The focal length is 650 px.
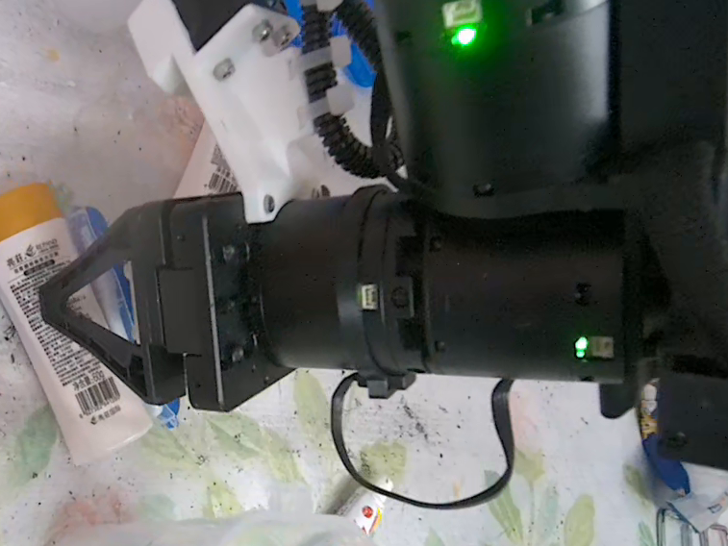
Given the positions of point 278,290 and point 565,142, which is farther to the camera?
point 278,290

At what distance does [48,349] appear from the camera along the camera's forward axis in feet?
0.842

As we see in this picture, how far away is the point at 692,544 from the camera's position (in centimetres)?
62.6

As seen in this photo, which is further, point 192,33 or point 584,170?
point 192,33

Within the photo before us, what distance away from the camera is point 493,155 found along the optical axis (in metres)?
0.167

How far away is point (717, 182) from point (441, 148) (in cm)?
5.3

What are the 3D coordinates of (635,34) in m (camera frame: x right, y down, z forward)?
(0.048, -0.042, 0.155)

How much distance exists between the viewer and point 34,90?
1.009ft

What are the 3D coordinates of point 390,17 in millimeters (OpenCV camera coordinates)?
(3, -52, 160)

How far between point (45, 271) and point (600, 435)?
462 mm

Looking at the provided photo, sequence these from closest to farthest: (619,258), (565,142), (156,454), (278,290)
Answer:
1. (565,142)
2. (619,258)
3. (278,290)
4. (156,454)

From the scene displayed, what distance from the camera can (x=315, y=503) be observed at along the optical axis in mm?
361

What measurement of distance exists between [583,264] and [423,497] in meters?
0.271

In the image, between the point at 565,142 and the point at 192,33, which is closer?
the point at 565,142

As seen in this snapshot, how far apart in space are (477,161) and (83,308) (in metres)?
0.168

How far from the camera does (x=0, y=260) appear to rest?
260 millimetres

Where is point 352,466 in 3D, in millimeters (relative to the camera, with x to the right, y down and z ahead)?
(-8, 105, 380)

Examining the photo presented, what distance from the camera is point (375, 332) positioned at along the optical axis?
8.23 inches

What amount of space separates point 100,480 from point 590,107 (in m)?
0.231

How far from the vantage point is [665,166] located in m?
0.164

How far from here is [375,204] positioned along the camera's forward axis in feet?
0.707

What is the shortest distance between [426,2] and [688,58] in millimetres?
49

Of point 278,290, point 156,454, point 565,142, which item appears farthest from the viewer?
point 156,454
